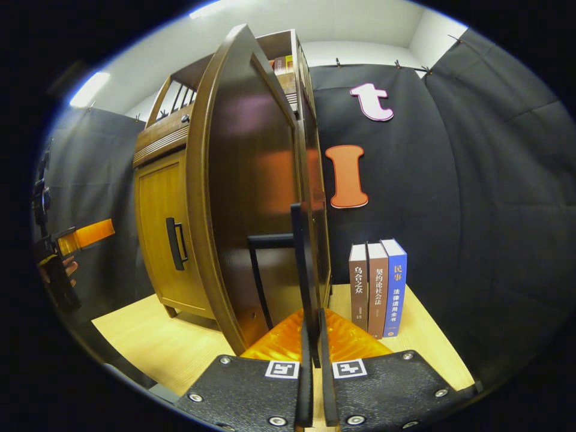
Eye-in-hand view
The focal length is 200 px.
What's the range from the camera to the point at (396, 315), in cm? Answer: 25.9 centimeters
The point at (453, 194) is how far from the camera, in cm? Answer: 56.6 centimeters
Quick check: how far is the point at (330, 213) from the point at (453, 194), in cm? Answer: 54.1 centimeters
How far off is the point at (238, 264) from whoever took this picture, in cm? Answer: 12.3 centimeters
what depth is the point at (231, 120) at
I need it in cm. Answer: 11.6 centimeters
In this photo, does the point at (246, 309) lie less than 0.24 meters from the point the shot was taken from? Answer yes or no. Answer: yes
